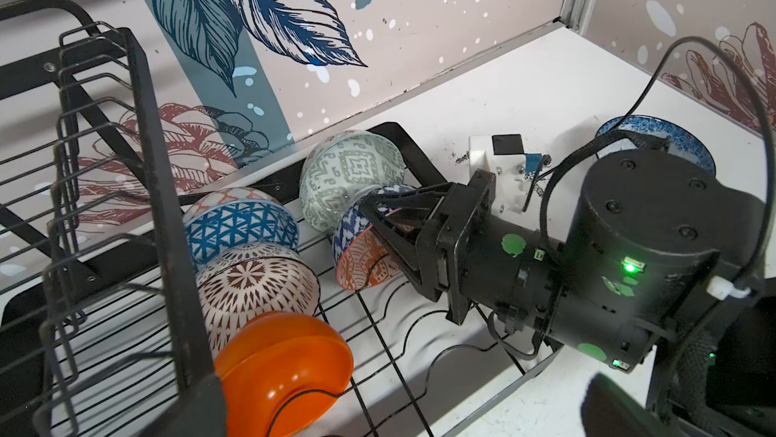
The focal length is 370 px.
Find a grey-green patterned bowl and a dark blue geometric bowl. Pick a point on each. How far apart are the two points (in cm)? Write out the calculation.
Grey-green patterned bowl: pixel (359, 162), depth ≈ 39.9 cm
Dark blue geometric bowl: pixel (679, 137), depth ≈ 42.1 cm
Offset across the image ≈ 36.5 cm
Depth offset = 42.1 - 39.9 = 2.2 cm
Distance = sqrt(offset across the image^2 + depth offset^2) = sqrt(36.5^2 + 2.2^2) = 36.6 cm
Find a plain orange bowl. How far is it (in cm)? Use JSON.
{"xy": [294, 367], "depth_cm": 29.1}
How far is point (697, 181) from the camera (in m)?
0.162
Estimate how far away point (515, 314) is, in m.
0.227
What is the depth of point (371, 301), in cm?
35.7
